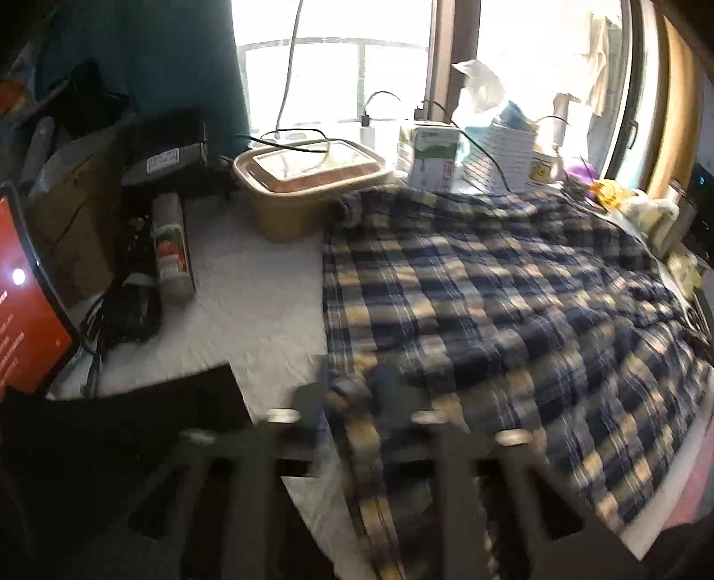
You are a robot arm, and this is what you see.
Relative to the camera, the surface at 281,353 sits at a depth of 180 millimetres.
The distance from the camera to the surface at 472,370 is 153 millimetres.
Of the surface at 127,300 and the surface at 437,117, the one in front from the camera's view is the surface at 127,300.
